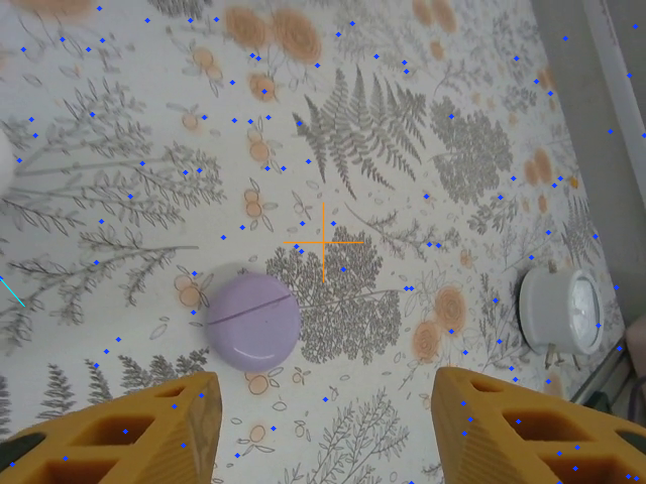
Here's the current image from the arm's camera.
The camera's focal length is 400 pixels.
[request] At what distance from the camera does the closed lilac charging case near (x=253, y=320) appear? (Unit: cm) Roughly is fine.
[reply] 19 cm from the camera.
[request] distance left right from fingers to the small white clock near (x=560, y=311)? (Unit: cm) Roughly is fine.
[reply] Best guess: 21 cm right.
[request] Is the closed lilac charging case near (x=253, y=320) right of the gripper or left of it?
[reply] Hmm, left.
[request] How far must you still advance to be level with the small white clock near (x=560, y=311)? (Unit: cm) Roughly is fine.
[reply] That'd be 23 cm.
